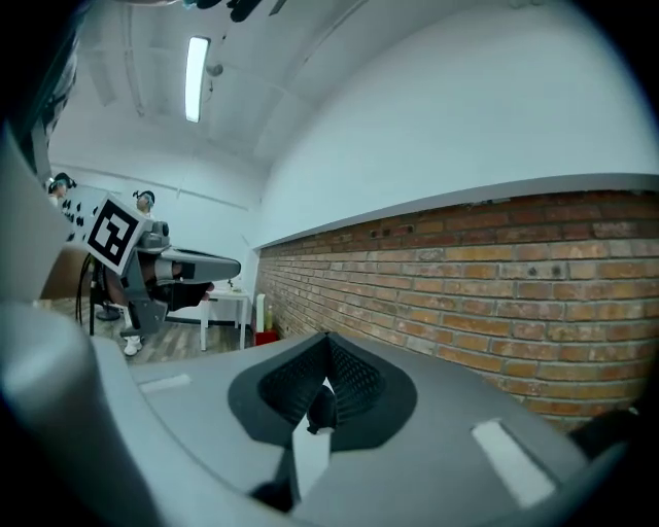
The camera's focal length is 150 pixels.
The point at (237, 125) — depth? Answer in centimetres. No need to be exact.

175 centimetres.

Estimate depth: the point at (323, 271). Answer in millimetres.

1060 millimetres.

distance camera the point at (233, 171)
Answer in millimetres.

2381 millimetres.

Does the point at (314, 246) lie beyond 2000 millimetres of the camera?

No.

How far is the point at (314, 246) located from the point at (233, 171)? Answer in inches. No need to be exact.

99 inches.

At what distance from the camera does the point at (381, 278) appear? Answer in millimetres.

703 millimetres.

